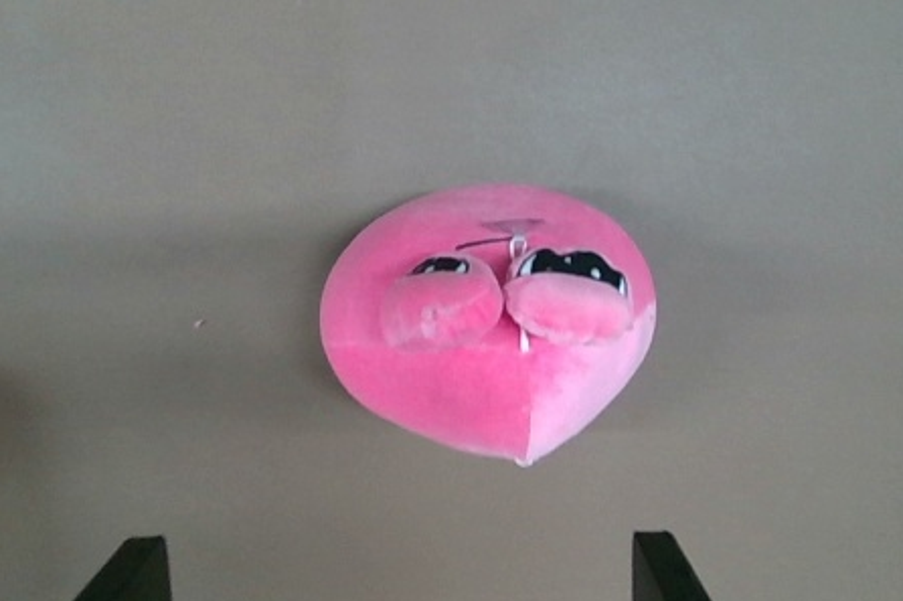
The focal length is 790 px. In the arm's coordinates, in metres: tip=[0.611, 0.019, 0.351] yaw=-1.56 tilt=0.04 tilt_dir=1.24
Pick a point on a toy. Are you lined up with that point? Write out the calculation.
Toy: pixel (486, 312)
Spot straight below the gripper: (445, 344)
Error right in the image ≈ 0.019 m
Error up in the image ≈ 0.021 m
Image right, in the arm's axes = (cos(yaw), sin(yaw)) = (cos(-1.56), sin(-1.56)) = (0.011, -1.000)
Image up, in the arm's axes = (-sin(yaw), cos(yaw)) = (1.000, 0.011)
Move = error right × image right + error up × image up = 0.019 × (0.011, -1.000) + 0.021 × (1.000, 0.011) = (0.021, -0.019) m
Goal = tip + move = (0.611, 0.019) + (0.021, -0.019) = (0.632, 0.000) m
Length of the move = √(0.021² + (-0.019)²) = 0.028 m
Lined up (within 0.02 m)? 0.028 ≥ 0.02, so no
